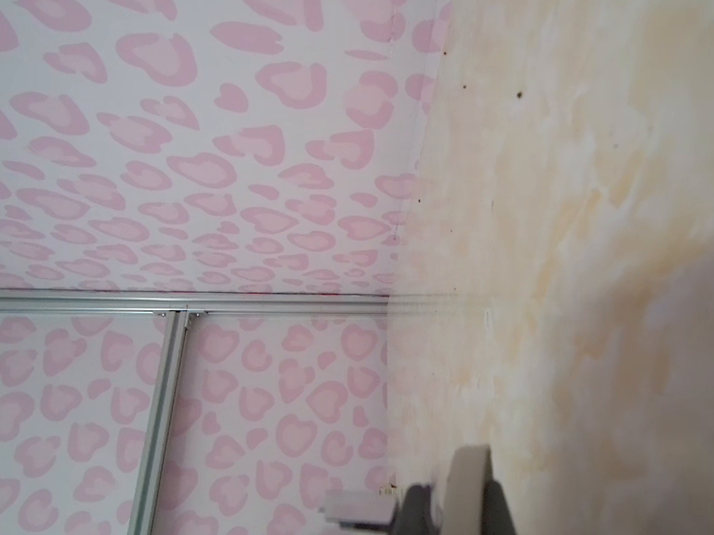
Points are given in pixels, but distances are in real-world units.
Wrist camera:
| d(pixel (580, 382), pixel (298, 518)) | 82.7 centimetres |
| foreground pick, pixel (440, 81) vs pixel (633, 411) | pixel (633, 411) |
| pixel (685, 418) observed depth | 7.0 centimetres |
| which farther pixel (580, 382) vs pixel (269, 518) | pixel (269, 518) |
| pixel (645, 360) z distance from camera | 8.2 centimetres |
